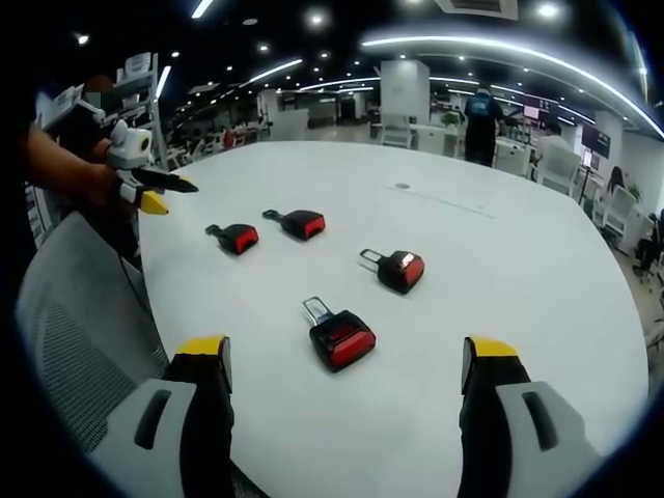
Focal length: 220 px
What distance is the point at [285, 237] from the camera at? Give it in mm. Approx. 396 millimetres
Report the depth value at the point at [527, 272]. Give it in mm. Approx. 274 millimetres
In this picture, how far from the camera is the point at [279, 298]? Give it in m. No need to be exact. Approx. 0.27 metres
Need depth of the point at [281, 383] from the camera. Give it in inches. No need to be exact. Approx. 7 inches
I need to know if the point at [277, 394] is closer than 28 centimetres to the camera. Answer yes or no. Yes
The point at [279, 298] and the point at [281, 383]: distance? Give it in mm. Approx. 117 millimetres
